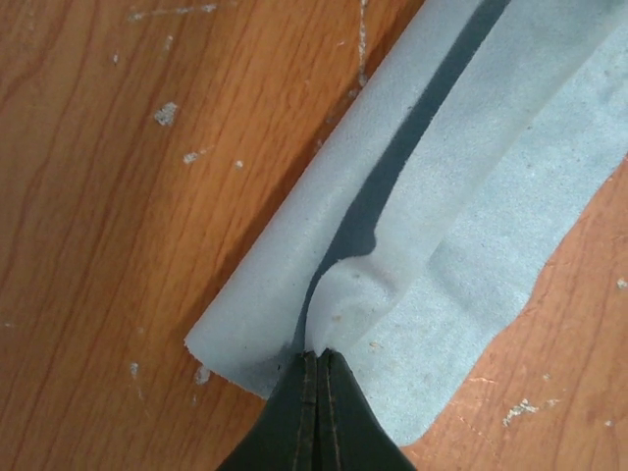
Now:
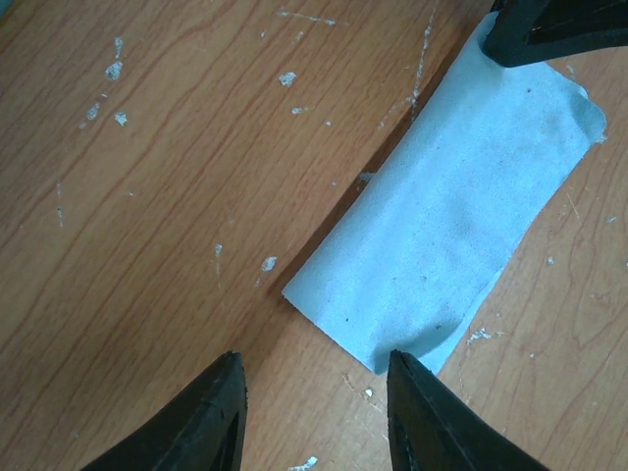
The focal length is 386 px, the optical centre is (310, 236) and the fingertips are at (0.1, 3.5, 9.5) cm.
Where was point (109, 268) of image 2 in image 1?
[8, 418]
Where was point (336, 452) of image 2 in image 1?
out of view
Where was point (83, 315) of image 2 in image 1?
out of view
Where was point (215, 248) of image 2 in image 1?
[129, 369]
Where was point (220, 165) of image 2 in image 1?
[107, 260]
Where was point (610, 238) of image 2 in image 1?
out of view
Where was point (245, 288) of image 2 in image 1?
[181, 410]
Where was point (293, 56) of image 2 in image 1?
[167, 77]
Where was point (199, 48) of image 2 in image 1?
[35, 105]
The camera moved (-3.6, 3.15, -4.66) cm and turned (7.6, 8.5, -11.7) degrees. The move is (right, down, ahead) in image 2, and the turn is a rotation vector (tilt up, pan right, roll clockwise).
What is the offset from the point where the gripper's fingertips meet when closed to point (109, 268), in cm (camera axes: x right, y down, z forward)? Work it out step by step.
Same point in image 1: (8, 418)
Lens distortion: small
With the camera's turn undone = (8, 418) rotated by (-7.6, -8.5, 11.7) degrees = (-172, 431)
Shift in x = -172 − 109 = -281 px
Pixels from centre = -172 − 310 = -482 px
Depth = (focal length × move right − pixels from centre × move ahead) / shift = (386 × (-3.6) − (-482) × (-4.66)) / (-281) = (-1389.6 − 2246.12) / (-281) = -3635.72 / (-281) = 12.9 cm
Right of the camera = (x − centre x) × depth / focal length = (109 − 310) × 12.9 / 386 = -6.7 cm
Down from the camera = (y − centre y) × depth / focal length = (268 − 236) × 12.9 / 386 = 1.1 cm
Offset = (right, down, depth) − fingertips = (-6.7, 1.1, 12.9) − (0.1, 3.5, 9.5) = (-6.8, -2.4, 3.4) cm
Between the fingers? no
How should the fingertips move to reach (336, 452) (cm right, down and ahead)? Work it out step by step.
Same point in image 1: out of view, so can't triangulate
Estimated depth ≈ 13.8 cm
Right of the camera = (x − centre x) × depth / focal length = (336 − 310) × 13.8 / 386 = 0.9 cm
Down from the camera = (y − centre y) × depth / focal length = (452 − 236) × 13.8 / 386 = 7.7 cm
Offset = (right, down, depth) − fingertips = (0.9, 7.7, 13.8) − (0.1, 3.5, 9.5) = (0.8, 4.2, 4.3) cm
Between the fingers? no
